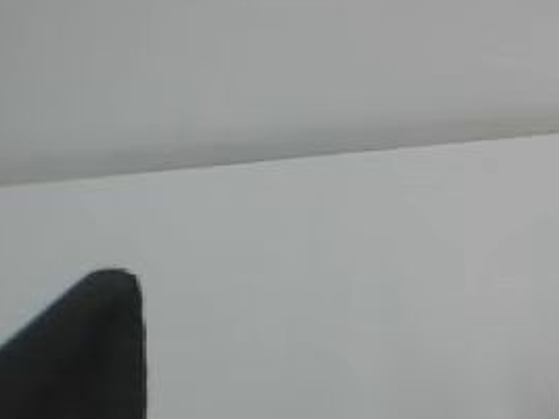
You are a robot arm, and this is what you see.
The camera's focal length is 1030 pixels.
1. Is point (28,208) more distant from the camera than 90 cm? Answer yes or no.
no
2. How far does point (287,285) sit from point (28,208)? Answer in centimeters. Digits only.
18.2
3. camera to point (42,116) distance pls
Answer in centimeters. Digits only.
66.4
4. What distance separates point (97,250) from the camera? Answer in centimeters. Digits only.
61.5
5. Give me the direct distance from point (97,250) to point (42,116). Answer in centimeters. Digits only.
10.4
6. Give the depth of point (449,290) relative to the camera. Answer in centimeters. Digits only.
54.9
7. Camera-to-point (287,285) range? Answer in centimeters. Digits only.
56.9
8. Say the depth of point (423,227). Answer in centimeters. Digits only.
58.6
